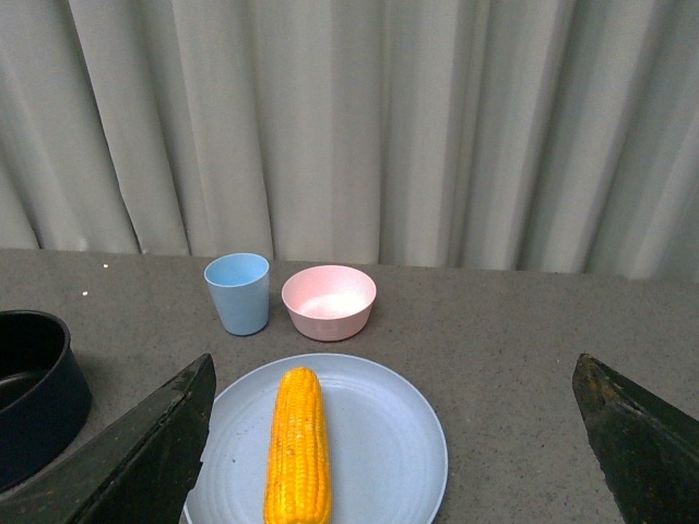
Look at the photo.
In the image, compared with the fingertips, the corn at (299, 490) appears lower.
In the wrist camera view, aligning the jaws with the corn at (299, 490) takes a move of 0.04 metres left and 0.23 metres down.
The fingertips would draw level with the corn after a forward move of 0.11 metres.
